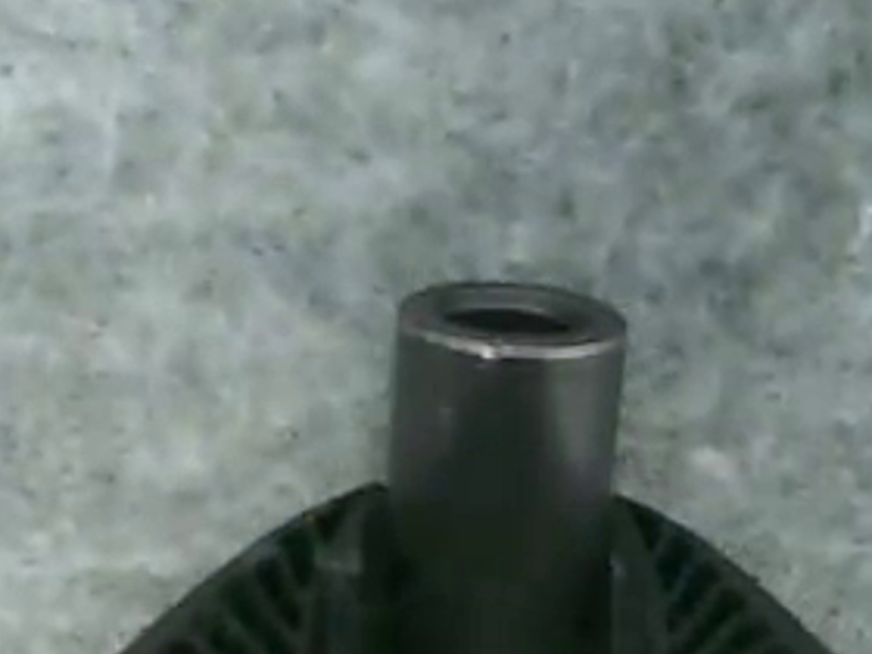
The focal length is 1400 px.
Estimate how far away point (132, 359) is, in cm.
13.0
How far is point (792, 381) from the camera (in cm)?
13.4
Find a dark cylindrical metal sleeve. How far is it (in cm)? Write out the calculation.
Pixel: (506, 369)
Edge pixels: (391, 510), (605, 528)
Span in pixels = √((605 - 391)² + (528 - 510)²) = 215 px
Actual span ≈ 1.8 cm
Distance from the camera = focal length · actual span / span in pixels = 1400 · 1.8 / 215 = 11.7 cm
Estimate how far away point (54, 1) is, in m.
0.126
